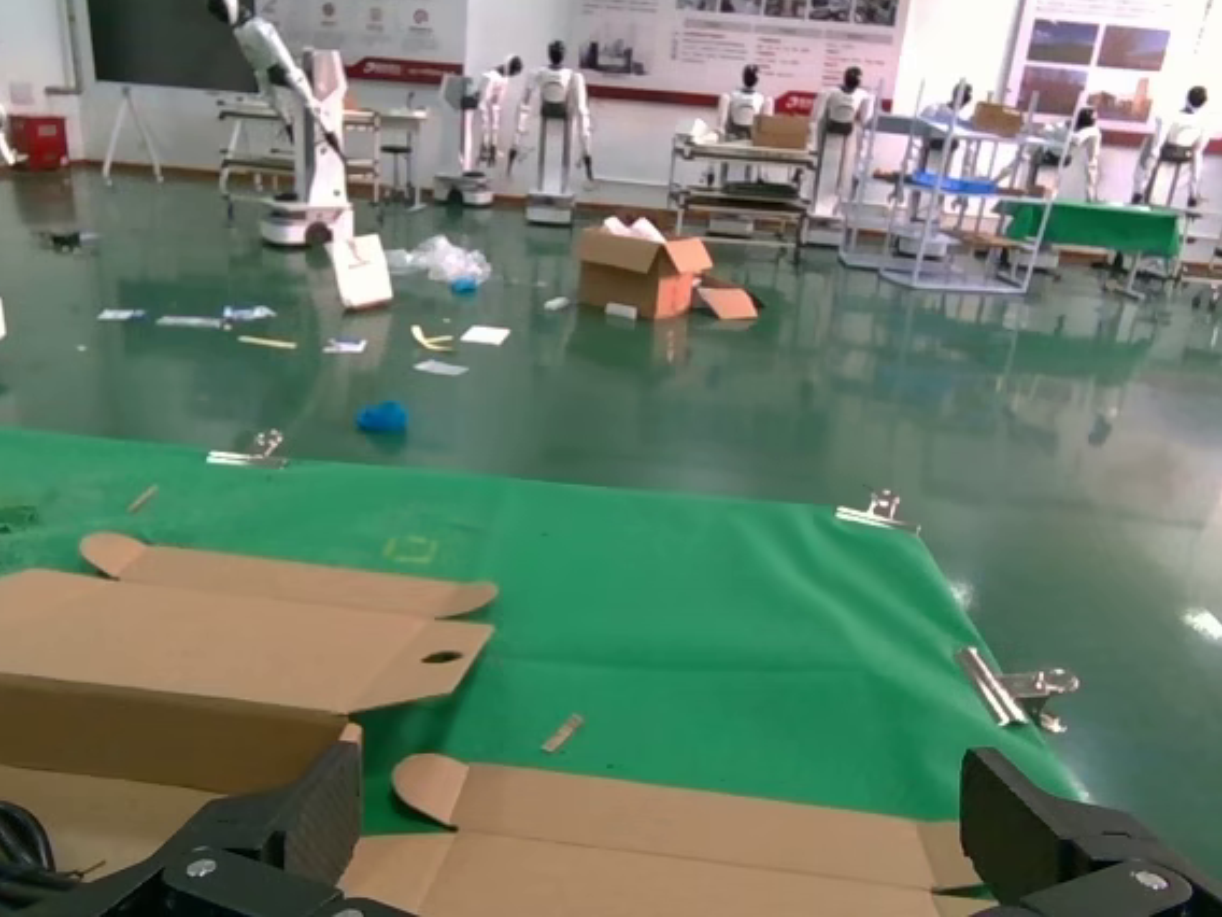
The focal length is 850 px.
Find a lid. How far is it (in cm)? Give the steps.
Location: (125, 560)
Endpoints: (81, 552), (485, 605)
Span in pixels = √((485 − 81)² + (605 − 552)²) = 407 px
True span ≈ 29.8 cm
Distance from the camera = focal length × true span ÷ span in pixels = 850 × 29.8 ÷ 407 = 62.2 cm
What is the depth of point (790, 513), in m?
0.779
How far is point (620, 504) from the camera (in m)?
0.769
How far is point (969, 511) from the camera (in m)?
2.704
